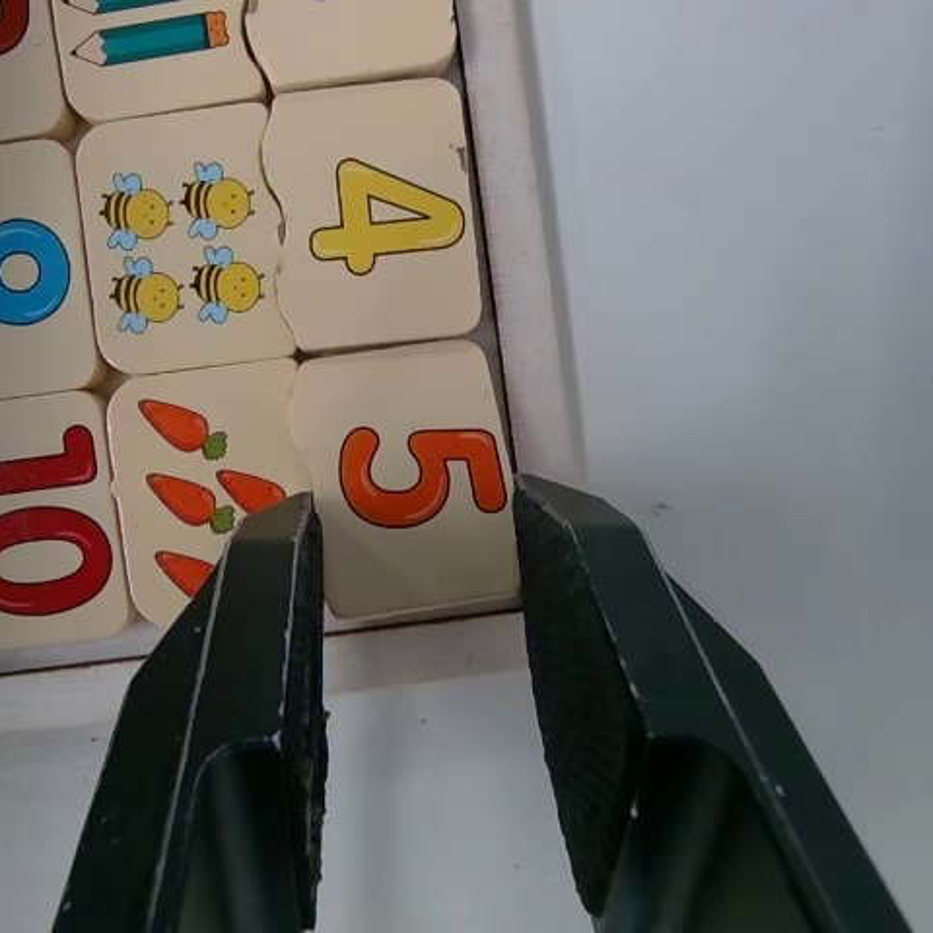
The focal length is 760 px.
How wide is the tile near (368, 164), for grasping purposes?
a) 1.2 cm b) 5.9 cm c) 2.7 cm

c

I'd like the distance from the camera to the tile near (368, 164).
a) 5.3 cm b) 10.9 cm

b

